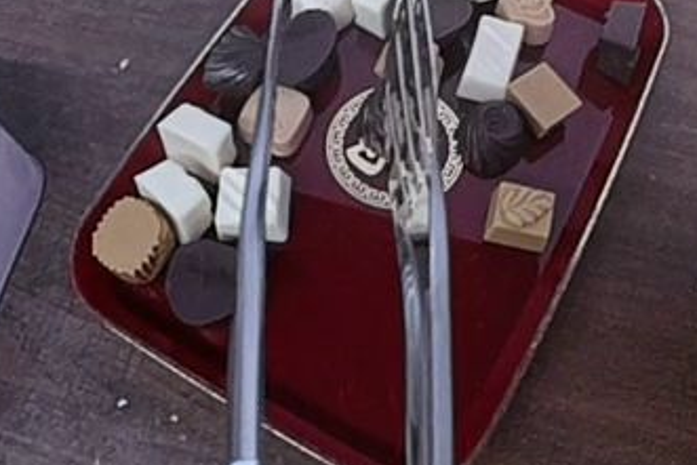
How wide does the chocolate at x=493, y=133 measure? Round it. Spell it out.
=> Three centimetres
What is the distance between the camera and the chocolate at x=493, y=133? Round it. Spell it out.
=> Twenty-six centimetres
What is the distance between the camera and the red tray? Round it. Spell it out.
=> Twenty-six centimetres
